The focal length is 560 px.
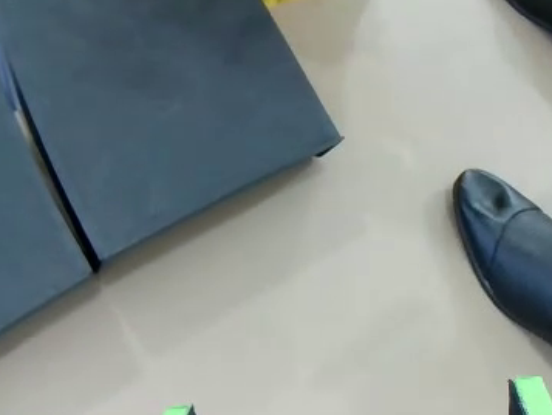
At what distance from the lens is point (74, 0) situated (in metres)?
0.416

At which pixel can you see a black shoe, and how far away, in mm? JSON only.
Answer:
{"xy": [546, 274], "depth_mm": 431}

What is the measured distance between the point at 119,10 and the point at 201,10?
0.068 metres

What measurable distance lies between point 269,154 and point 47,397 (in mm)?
252

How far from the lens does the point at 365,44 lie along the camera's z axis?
0.592 m

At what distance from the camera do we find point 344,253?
0.477 meters

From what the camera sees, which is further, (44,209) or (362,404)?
(362,404)

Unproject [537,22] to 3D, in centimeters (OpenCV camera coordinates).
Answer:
(33.9, -25.3, 66.4)

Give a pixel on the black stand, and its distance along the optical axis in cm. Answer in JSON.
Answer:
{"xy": [146, 101], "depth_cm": 41.4}

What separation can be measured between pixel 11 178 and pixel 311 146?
0.752 ft

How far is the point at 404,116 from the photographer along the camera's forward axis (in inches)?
21.84

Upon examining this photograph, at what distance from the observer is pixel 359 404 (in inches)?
16.53

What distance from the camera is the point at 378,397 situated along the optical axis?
1.391 ft

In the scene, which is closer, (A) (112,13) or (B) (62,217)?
(B) (62,217)

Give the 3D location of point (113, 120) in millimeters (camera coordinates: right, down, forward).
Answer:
(-121, -65, 404)

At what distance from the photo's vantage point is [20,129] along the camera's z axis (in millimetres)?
379

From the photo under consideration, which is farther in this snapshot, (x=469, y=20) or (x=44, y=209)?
(x=469, y=20)

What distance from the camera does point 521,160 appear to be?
21.90 inches

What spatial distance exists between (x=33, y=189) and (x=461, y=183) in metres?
0.361
